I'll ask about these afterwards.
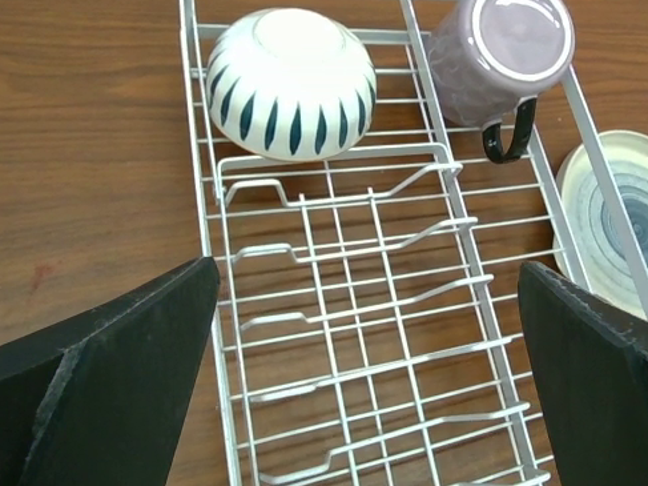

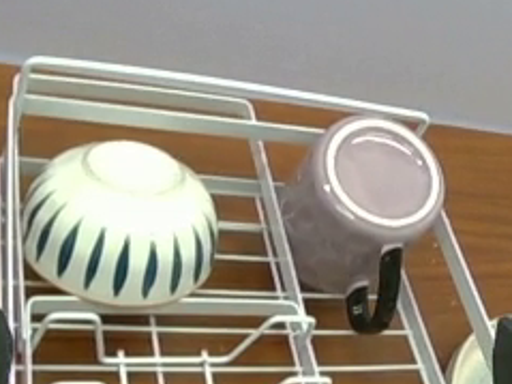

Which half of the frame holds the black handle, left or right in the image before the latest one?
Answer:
right
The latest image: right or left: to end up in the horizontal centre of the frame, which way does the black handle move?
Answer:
left
